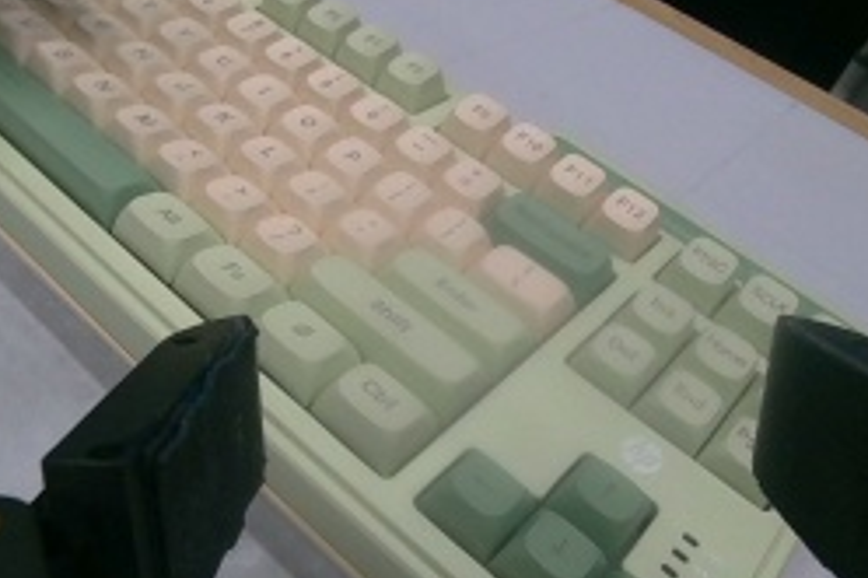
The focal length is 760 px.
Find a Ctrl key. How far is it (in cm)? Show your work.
Location: (372, 411)
Endpoints: (338, 379), (412, 453)
Size in pixels = √((412 - 338)² + (453 - 379)²) = 105 px
Actual size ≈ 2.2 cm
Distance from the camera = focal length × actual size / size in pixels = 760 × 2.2 / 105 = 15.9 cm
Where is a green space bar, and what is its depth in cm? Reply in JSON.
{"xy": [89, 166], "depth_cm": 18.8}
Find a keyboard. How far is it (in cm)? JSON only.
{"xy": [225, 159], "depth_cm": 20.9}
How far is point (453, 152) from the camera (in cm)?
22.3
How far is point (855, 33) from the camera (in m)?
1.467
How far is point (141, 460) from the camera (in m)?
0.069
